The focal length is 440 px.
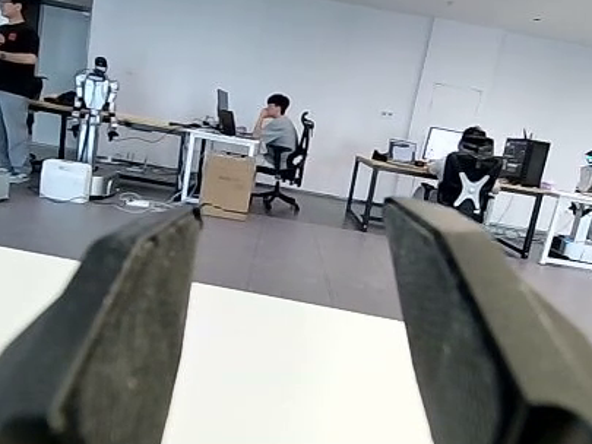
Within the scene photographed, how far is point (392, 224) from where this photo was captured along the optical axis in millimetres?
88

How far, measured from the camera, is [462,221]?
77mm

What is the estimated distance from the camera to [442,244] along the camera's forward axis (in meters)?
0.070

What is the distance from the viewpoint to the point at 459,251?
6.9 centimetres

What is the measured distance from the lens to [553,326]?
0.200 ft

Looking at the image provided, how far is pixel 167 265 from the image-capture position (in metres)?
0.078

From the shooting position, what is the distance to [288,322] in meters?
0.491

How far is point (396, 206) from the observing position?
0.287 ft
